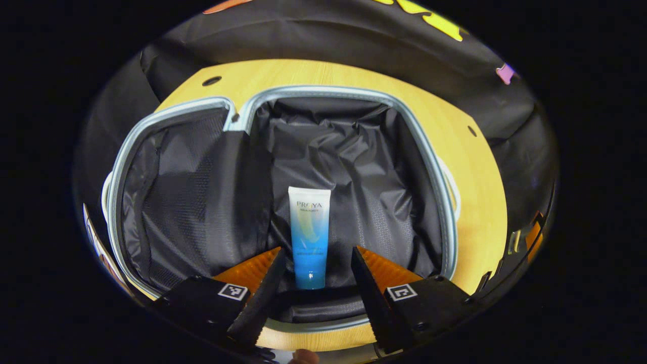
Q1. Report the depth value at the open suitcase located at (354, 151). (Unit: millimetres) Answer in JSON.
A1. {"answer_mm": 223}

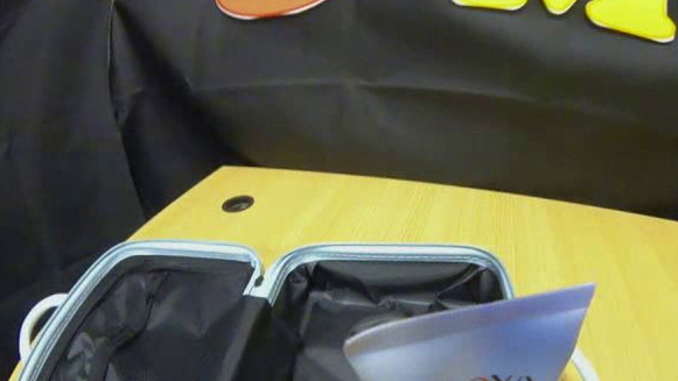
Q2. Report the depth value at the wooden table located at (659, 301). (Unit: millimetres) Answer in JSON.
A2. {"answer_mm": 301}

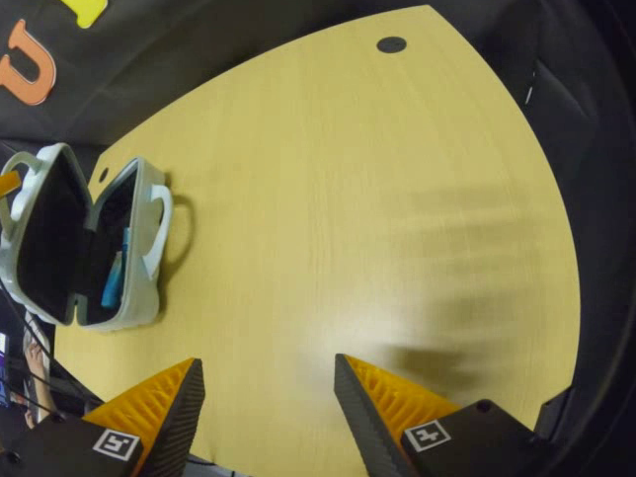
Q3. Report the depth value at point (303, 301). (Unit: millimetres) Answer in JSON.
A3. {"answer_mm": 340}

